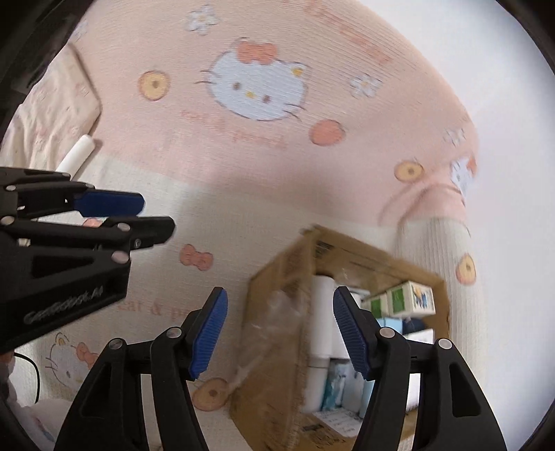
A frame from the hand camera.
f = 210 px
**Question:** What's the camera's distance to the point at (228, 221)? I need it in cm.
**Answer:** That's 36.5 centimetres.

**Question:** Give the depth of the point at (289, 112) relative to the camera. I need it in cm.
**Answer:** It's about 33.9 centimetres away.

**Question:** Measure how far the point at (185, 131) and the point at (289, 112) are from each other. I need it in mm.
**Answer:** The distance is about 199 millimetres.

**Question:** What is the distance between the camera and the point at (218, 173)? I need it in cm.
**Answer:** That's 38.8 centimetres.

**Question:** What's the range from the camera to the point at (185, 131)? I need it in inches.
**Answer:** Its depth is about 13.8 inches.

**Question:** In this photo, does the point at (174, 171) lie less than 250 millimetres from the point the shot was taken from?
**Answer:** No.

